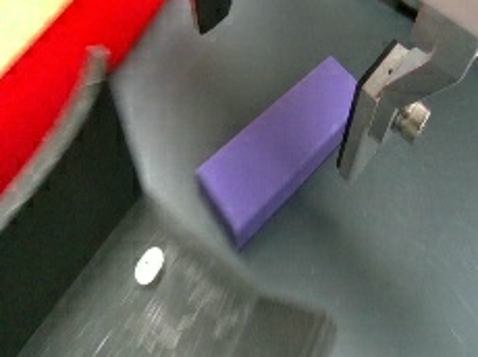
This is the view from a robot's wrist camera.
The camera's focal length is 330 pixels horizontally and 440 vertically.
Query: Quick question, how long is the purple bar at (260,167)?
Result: approximately 9.9 cm
